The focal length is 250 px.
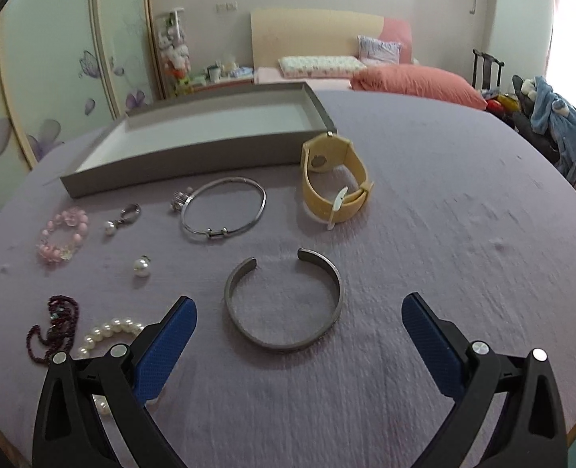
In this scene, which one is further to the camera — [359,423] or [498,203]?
[498,203]

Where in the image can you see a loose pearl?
(141, 266)

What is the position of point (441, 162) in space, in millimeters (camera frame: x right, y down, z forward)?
(176, -81, 237)

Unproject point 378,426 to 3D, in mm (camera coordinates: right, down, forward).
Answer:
(43, 95, 87)

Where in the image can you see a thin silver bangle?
[224, 210]

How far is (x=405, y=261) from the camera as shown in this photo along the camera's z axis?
15.3 cm

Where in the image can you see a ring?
(130,212)

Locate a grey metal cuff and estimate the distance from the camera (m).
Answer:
(284,298), 0.141 m

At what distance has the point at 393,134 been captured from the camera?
0.281 meters

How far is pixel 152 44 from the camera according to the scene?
4.648 ft

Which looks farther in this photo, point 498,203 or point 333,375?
point 498,203

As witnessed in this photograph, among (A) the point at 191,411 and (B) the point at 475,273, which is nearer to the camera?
(A) the point at 191,411

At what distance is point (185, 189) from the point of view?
216mm

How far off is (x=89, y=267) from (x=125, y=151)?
210 mm

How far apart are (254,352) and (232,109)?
1.155ft

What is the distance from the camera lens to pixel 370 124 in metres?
0.300

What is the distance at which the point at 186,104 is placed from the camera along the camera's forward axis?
349 mm

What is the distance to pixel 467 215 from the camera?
7.03 inches

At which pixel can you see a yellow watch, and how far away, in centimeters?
(336, 181), 21.3 centimeters

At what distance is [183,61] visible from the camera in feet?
5.064

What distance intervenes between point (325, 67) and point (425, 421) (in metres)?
1.920

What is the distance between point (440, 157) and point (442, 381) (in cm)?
26.5

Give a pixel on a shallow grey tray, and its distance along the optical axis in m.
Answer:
(187, 161), 0.217 m
